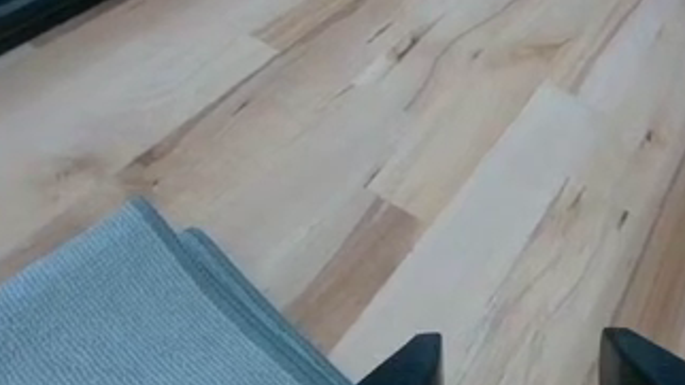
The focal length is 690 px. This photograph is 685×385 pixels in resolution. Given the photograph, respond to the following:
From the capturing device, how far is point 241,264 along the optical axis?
0.312m

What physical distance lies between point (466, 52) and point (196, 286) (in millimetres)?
242

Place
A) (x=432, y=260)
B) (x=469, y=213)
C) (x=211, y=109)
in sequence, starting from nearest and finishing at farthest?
(x=432, y=260)
(x=469, y=213)
(x=211, y=109)

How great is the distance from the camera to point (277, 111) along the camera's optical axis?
0.379m

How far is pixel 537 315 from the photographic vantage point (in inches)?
12.19

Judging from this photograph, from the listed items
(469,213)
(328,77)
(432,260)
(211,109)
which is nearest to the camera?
(432,260)

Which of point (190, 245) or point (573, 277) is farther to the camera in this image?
point (573, 277)

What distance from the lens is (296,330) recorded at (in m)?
0.285

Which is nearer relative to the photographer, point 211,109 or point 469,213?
point 469,213

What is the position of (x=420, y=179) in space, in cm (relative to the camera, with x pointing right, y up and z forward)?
(4.1, 0.6, 35.9)

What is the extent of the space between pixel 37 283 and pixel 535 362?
0.200 metres

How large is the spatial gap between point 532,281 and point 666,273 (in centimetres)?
7.7

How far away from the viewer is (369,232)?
1.090 feet

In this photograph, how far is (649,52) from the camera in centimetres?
46.5

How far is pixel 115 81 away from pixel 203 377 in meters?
0.183

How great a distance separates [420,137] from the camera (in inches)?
14.94

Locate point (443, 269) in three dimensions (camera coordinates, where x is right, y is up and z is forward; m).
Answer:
(0.048, -0.036, 0.322)

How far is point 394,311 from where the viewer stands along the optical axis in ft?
0.997

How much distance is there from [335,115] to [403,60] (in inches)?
2.70

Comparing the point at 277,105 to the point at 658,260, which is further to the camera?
the point at 277,105

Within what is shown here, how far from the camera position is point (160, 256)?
281mm

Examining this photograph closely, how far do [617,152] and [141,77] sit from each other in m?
0.268

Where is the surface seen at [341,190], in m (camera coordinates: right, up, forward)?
(0.001, 0.001, 0.348)
